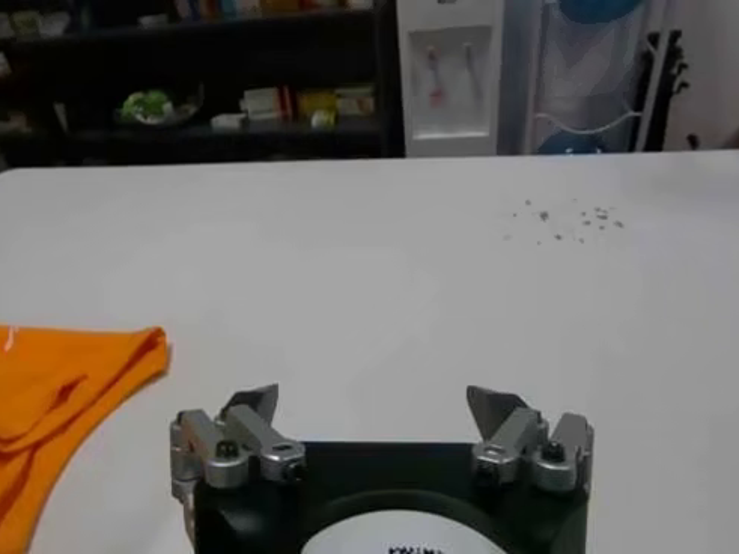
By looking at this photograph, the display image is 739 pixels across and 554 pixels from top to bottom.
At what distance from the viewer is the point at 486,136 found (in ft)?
5.192

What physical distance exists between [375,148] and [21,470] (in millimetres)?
1777

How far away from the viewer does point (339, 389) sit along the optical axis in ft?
1.180

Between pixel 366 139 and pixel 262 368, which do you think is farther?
pixel 366 139

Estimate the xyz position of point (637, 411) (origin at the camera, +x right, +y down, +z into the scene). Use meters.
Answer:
(0.170, 0.086, 0.321)

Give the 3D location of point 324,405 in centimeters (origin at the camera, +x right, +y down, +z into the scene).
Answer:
(-3.2, 9.1, 34.9)

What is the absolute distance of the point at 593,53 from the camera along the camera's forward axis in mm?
1694

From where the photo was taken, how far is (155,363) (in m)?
0.395

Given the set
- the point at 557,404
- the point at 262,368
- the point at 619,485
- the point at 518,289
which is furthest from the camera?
the point at 518,289

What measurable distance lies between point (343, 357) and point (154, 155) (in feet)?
7.084

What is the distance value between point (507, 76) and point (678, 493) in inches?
67.49

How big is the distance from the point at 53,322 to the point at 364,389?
319 millimetres

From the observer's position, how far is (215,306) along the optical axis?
45.7cm

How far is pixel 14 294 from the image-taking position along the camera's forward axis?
1.680 ft

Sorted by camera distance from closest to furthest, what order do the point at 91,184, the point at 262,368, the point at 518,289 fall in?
the point at 262,368, the point at 518,289, the point at 91,184

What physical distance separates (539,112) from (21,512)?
6.146ft

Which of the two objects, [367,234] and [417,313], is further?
[367,234]

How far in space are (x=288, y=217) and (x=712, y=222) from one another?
0.432m

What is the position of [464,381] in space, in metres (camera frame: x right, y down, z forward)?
(0.067, 0.074, 0.355)

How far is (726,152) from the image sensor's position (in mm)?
591

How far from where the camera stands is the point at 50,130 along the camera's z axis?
1.886 meters

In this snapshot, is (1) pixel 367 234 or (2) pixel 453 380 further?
(1) pixel 367 234

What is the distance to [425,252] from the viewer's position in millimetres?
494
